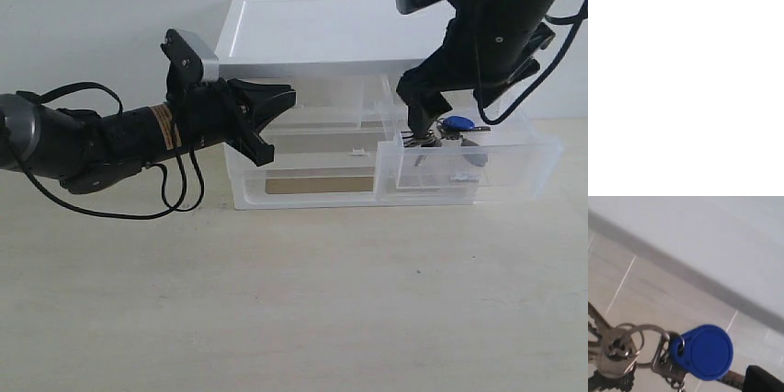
- claw tip to the keys at <660, 357> distance: 1.3 in.
